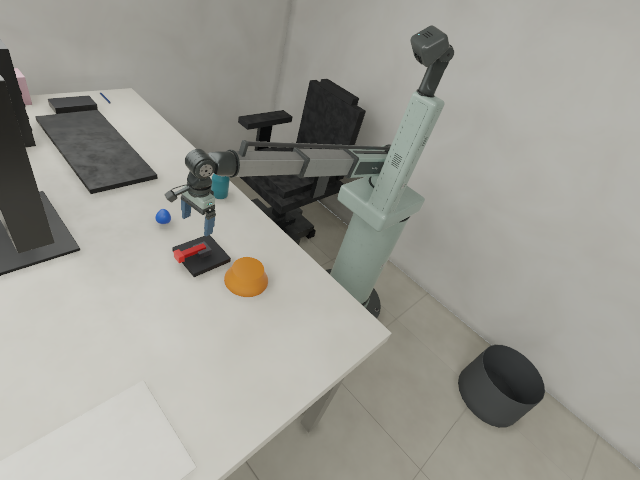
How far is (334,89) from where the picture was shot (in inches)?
88.42

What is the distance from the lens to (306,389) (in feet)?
3.440

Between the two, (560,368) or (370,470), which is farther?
(560,368)

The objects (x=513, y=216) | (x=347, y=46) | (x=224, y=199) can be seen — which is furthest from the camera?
(x=347, y=46)

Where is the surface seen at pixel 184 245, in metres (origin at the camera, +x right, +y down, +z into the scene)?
(-0.475, 0.019, 1.307)

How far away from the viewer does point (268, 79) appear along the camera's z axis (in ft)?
9.520

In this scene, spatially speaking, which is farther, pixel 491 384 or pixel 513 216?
pixel 513 216

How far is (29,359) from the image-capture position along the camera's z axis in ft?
3.057

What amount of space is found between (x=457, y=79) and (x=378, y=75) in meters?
0.523

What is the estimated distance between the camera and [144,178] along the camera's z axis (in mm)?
1526

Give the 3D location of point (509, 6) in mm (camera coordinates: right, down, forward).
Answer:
(879, -1084, 1732)

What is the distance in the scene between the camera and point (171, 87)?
2.405 m

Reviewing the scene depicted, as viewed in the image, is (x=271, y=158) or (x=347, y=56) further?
(x=347, y=56)

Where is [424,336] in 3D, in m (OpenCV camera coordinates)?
(0.651, 0.601, 2.323)

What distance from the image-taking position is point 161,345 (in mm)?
1041

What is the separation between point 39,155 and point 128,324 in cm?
93.2

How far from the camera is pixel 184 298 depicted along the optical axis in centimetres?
117.2

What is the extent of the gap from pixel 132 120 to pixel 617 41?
85.81 inches

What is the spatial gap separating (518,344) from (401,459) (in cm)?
105.3

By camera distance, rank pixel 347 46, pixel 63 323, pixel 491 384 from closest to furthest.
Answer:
pixel 63 323
pixel 491 384
pixel 347 46

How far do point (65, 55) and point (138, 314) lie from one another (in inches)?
63.81

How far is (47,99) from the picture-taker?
71.47 inches

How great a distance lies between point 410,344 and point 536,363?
754mm
